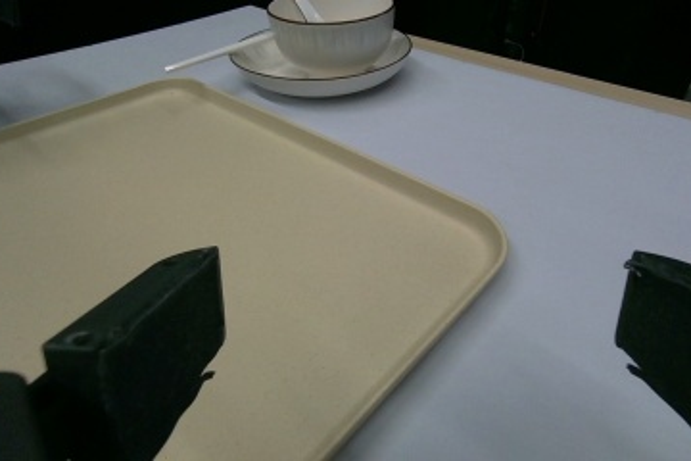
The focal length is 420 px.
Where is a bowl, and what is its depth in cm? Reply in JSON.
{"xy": [336, 45], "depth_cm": 36.4}
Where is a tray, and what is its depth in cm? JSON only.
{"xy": [158, 171], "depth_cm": 30.0}
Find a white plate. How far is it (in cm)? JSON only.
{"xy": [277, 77], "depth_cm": 36.6}
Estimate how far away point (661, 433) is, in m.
0.16
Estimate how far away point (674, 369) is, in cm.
7.2
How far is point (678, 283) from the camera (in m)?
0.07
